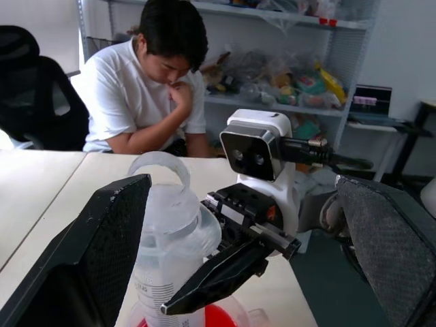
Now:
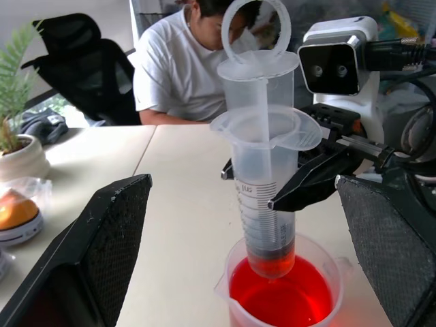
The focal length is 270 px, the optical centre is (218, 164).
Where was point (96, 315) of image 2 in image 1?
on the gripper
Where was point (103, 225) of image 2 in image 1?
on the gripper
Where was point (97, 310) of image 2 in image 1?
on the gripper
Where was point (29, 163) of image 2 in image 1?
out of view
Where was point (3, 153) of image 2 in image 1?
out of view
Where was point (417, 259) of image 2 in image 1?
on the gripper
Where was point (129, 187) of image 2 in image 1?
on the gripper
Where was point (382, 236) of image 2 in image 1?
on the gripper
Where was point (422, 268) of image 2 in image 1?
on the gripper
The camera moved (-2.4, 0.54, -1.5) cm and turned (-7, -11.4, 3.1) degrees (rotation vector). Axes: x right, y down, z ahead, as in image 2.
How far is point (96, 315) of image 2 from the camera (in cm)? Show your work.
Match in image 1: it moves with the camera, so can't triangulate
Estimated depth ≈ 6.3 cm
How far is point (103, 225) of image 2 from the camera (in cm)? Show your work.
Match in image 1: it moves with the camera, so can't triangulate
Estimated depth ≈ 6.5 cm
